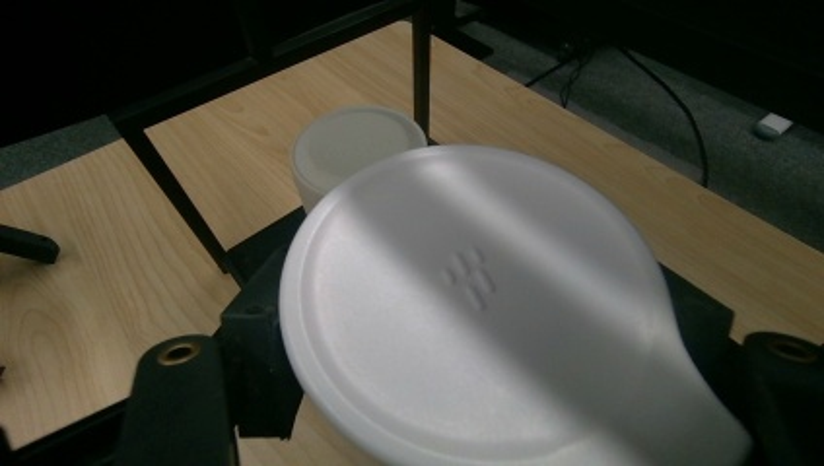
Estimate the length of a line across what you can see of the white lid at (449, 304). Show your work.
Actual size ≈ 6.6 cm
Endpoints: (280, 304), (669, 304)
Size in the image = 669 - 280 = 389 px
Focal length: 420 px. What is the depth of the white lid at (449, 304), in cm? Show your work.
Distance = focal length * actual size / size in the image = 420 * 6.6 / 389 = 7.1 cm
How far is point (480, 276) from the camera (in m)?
0.074
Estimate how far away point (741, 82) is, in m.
0.167
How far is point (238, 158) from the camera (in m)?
0.389
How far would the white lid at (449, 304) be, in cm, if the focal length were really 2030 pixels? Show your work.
Distance = focal length * actual size / size in the image = 2030 * 6.6 / 389 = 34.4 cm
